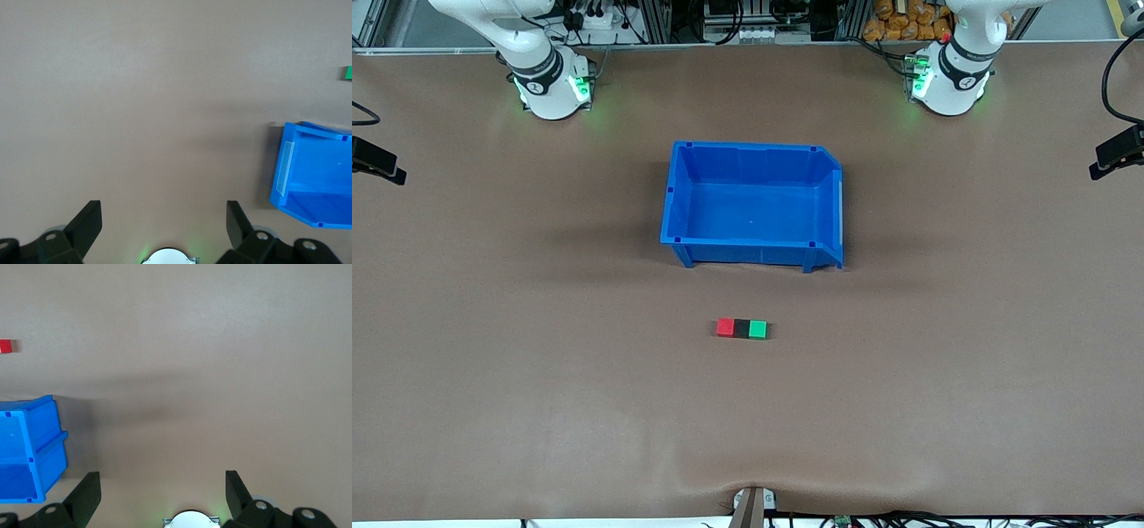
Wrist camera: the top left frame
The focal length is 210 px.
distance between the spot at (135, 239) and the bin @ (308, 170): 59.3 centimeters
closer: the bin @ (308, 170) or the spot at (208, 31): the spot at (208, 31)
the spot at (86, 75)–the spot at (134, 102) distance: 14.6 centimeters
